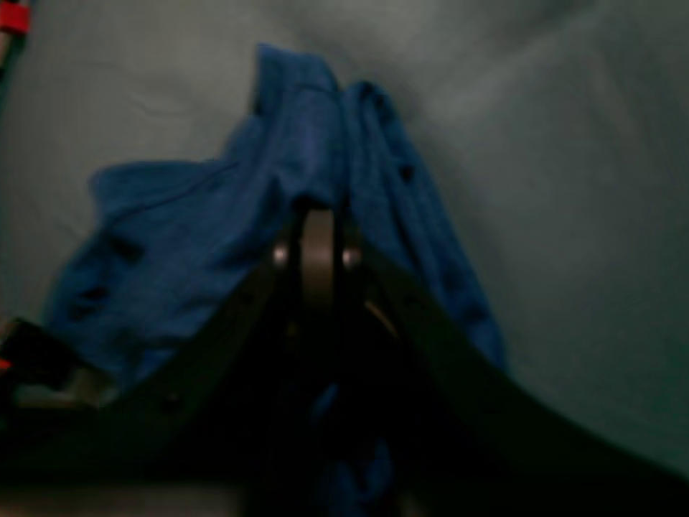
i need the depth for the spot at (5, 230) That's 552 mm.
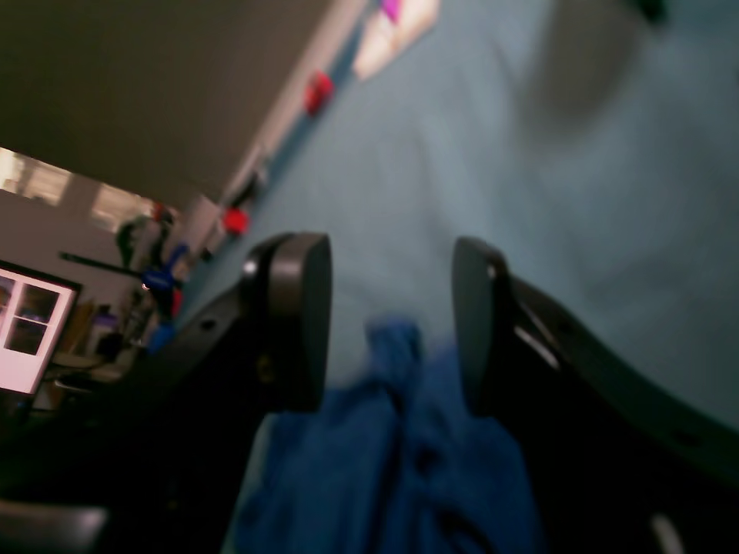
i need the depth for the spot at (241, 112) That's 748 mm.
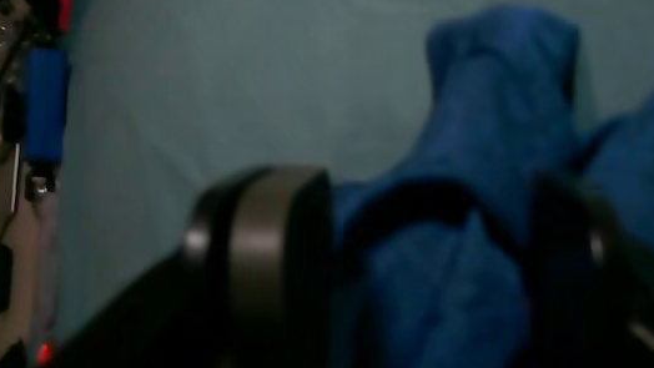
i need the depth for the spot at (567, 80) That's 158 mm.
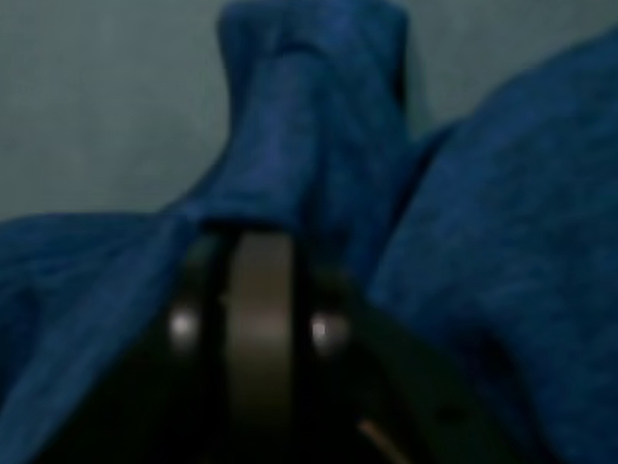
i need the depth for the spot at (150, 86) That's 233 mm.
